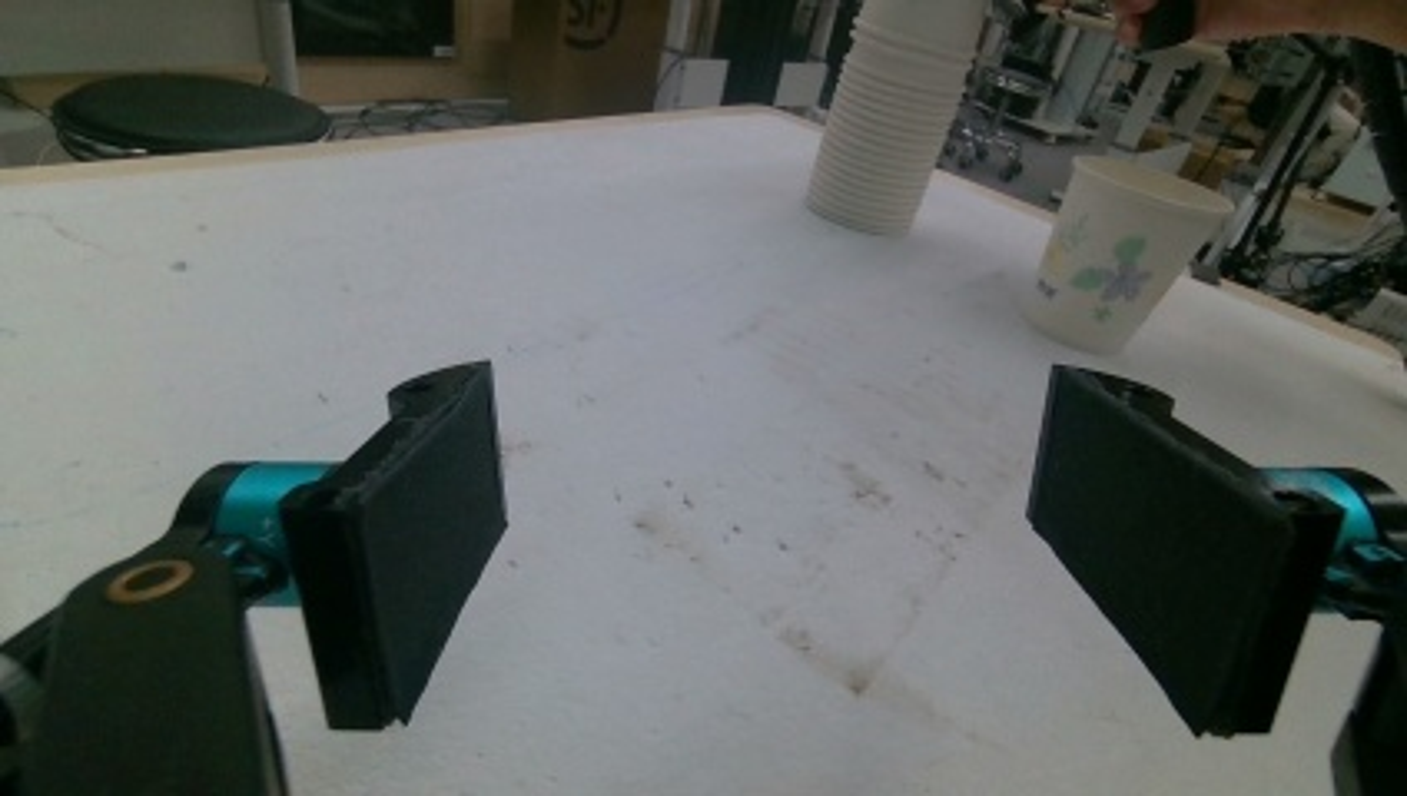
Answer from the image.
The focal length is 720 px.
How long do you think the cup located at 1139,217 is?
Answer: 0.1 m
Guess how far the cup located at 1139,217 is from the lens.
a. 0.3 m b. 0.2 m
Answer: a
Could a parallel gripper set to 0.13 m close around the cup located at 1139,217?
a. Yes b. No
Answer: a
